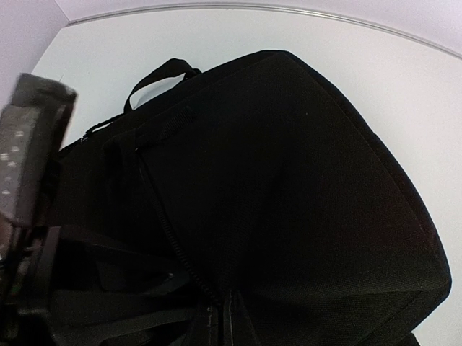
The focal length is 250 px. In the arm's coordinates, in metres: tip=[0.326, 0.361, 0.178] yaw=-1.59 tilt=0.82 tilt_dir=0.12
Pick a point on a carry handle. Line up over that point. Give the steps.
Carry handle: at (174, 68)
Going straight down, the gripper lands at: (251, 274)
Offset right in the picture ≈ -0.082 m
Offset up in the picture ≈ 0.238 m
Picture right, in the arm's axes = (cos(yaw), sin(yaw)) = (cos(-1.59), sin(-1.59)) = (-0.019, -1.000)
Picture up, in the arm's axes = (-sin(yaw), cos(yaw)) = (1.000, -0.019)
Move = offset right × picture right + offset up × picture up = -0.082 × (-0.019, -1.000) + 0.238 × (1.000, -0.019) = (0.240, 0.077) m
Target = tip + move = (0.326, 0.361) + (0.240, 0.077) = (0.566, 0.438) m
Length of the move = √(0.240² + 0.077²) = 0.252 m
Lined up before moving (within 0.02 m)? 0.252 ≥ 0.02, so no
